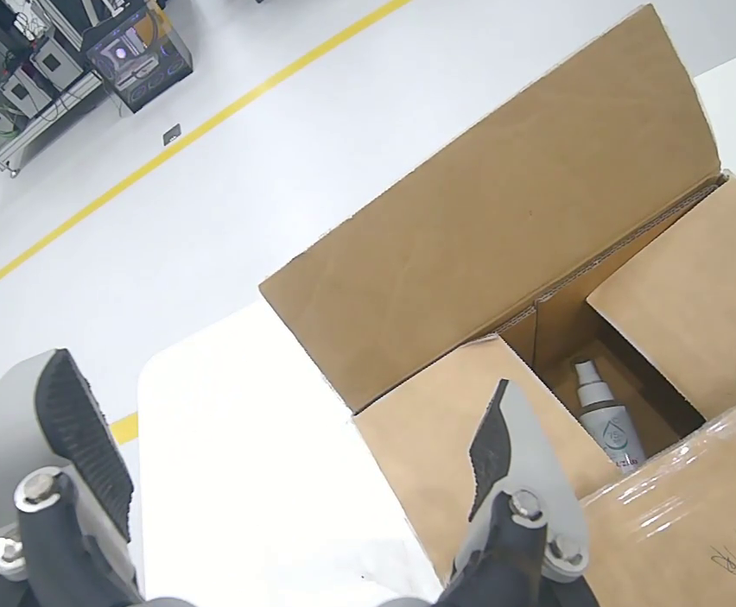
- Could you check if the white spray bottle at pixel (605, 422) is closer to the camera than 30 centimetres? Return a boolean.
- false
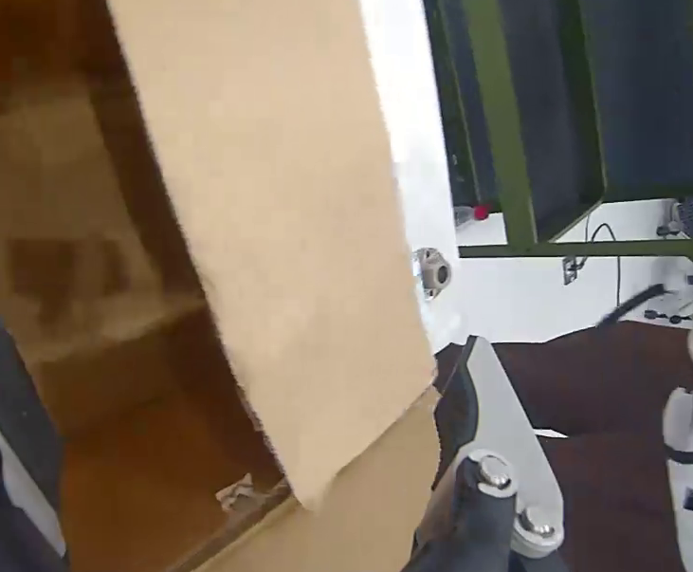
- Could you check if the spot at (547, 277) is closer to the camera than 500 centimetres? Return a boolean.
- true
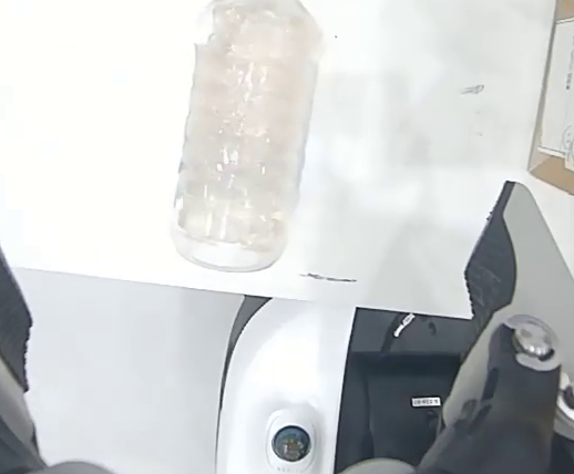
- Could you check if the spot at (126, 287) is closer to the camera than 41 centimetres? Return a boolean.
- false
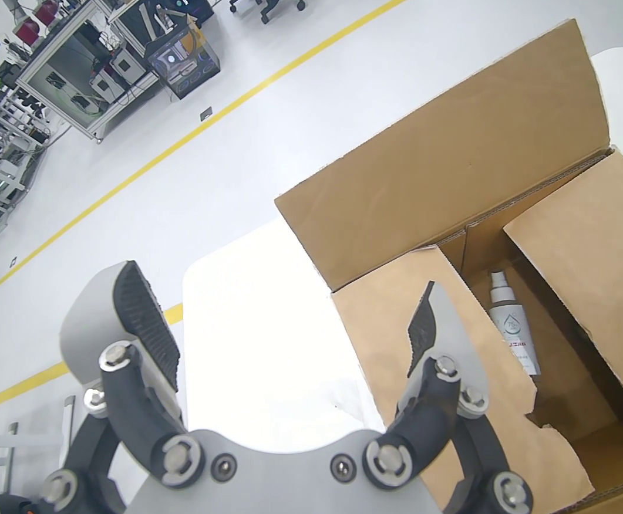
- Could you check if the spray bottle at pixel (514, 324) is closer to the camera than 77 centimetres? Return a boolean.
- true
